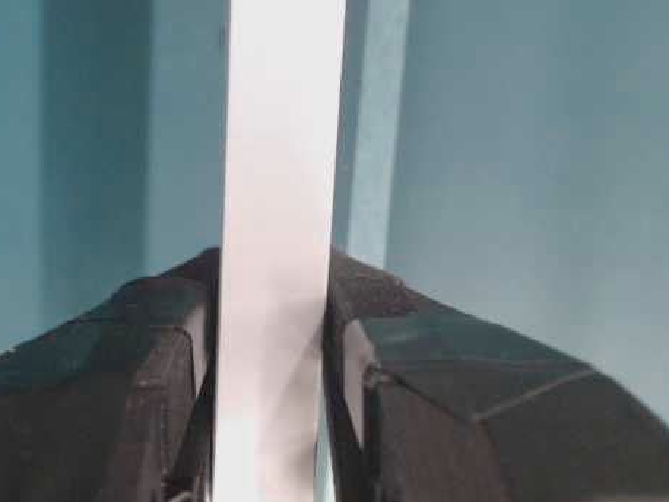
The actual distance between pixel (73, 137) and pixel (142, 207) is close to 0.030 metres.
The actual distance between pixel (400, 298) and pixel (345, 196) is close to 0.157 metres.
The actual distance between pixel (545, 57) and pixel (155, 67) is close to 0.118 metres.
From where the picture was taken, pixel (73, 137) is about 0.279 metres away.
